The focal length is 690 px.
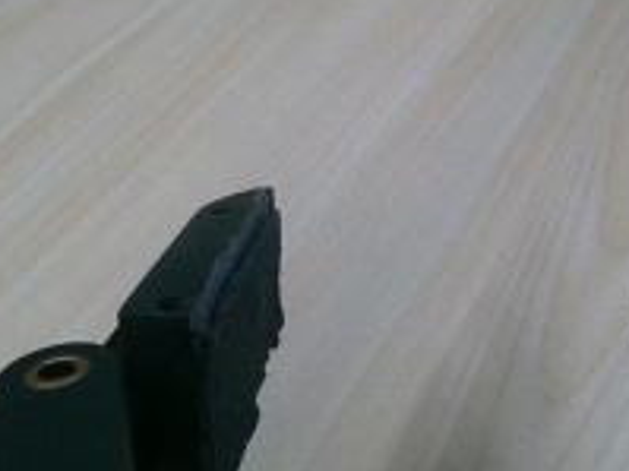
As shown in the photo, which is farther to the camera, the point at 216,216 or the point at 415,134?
the point at 415,134

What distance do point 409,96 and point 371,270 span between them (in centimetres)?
6.0

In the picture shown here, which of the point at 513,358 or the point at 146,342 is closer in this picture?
the point at 146,342

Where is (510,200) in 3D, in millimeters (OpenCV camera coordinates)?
(51, -9, 175)

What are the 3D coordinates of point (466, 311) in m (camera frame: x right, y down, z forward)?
(0.036, 0.018, 0.159)

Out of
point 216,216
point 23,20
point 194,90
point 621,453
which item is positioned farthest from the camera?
point 23,20

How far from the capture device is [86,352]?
7.5 centimetres

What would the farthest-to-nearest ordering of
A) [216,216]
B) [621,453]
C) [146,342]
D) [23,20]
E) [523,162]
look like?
[23,20] > [523,162] > [621,453] > [216,216] > [146,342]

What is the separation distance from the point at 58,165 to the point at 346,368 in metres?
0.095

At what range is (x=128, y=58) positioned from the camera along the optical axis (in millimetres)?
212

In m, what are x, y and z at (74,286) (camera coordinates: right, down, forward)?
(-0.055, 0.011, 0.169)

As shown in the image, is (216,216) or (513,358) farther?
(513,358)

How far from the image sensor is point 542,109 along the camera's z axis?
0.631 feet

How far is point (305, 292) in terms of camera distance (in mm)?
165

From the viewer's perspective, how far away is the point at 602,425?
14.2cm

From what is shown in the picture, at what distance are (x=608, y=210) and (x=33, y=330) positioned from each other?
0.142 metres

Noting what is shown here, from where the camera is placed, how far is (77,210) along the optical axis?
18.2 cm

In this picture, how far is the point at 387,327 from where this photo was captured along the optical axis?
0.518 ft

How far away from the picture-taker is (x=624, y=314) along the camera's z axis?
15.5cm

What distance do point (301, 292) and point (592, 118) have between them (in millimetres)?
99

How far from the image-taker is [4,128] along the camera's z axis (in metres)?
0.199

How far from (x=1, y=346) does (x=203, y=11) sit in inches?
4.67

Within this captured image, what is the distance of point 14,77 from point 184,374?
0.166 metres
